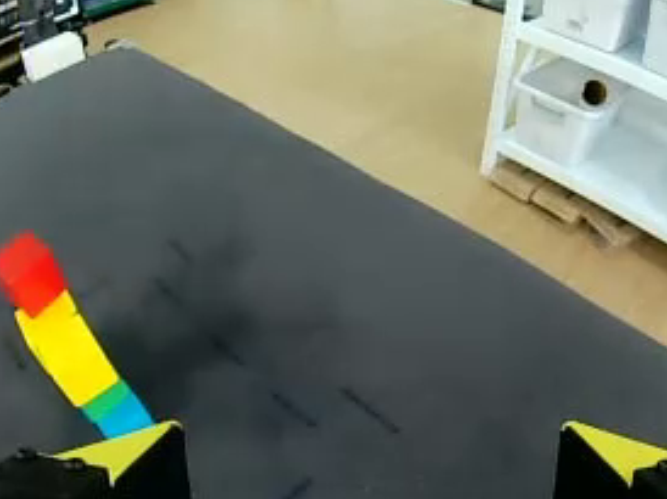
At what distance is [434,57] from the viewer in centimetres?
233.6

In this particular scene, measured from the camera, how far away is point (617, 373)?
0.308 metres

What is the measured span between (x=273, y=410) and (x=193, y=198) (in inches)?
9.29

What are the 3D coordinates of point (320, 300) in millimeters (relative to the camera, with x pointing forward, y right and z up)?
(373, -10, -37)

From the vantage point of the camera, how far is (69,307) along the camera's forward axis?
255 mm

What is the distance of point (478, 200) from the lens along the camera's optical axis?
1.545 metres

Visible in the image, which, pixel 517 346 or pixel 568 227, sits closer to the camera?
pixel 517 346

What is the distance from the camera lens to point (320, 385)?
0.320 m

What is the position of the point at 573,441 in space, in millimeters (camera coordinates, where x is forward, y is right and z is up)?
(99, 52, -43)

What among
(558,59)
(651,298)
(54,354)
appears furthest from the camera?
(558,59)

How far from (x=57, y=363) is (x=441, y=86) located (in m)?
2.112

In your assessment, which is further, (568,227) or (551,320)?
(568,227)

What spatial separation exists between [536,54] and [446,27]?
130.9 centimetres

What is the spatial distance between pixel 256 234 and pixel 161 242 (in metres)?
0.084

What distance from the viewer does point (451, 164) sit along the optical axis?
1690mm

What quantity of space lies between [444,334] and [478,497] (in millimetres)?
119

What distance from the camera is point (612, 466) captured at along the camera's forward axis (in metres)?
0.080

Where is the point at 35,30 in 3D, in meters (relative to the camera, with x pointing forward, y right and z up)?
(1.810, -1.312, 0.930)

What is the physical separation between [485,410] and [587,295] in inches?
43.23

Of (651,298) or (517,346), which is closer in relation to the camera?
(517,346)

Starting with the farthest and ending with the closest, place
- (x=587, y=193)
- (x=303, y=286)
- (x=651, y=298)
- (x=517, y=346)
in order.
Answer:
(x=587, y=193) > (x=651, y=298) > (x=303, y=286) > (x=517, y=346)

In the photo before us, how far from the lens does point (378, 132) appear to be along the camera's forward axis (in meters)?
1.845

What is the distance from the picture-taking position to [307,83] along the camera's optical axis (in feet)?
6.983
